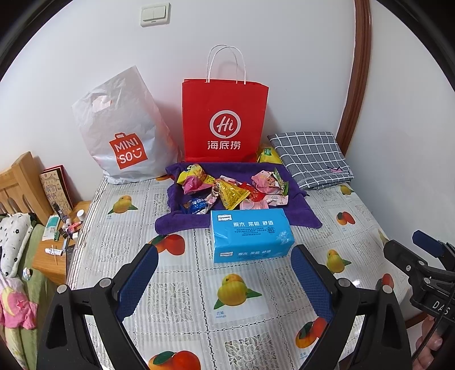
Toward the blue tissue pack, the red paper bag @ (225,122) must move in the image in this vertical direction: down.
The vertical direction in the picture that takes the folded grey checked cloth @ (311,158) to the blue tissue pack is down.
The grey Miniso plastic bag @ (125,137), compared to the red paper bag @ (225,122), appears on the left side in the image.
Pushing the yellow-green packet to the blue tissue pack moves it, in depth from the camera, closer
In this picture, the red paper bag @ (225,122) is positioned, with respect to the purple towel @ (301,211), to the left.
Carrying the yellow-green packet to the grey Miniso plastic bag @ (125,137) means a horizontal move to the left in the frame.
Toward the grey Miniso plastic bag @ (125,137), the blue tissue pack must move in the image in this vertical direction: up.
